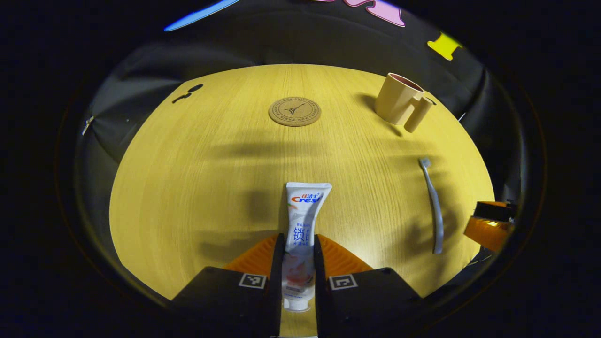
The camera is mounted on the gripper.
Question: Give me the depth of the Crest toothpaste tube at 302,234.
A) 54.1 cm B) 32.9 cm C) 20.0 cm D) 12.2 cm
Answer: D) 12.2 cm

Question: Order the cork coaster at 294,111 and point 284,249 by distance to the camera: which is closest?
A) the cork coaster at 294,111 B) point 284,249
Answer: B) point 284,249

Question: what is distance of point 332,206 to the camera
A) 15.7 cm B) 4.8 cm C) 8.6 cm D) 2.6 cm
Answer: A) 15.7 cm

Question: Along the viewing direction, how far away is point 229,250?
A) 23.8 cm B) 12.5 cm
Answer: B) 12.5 cm

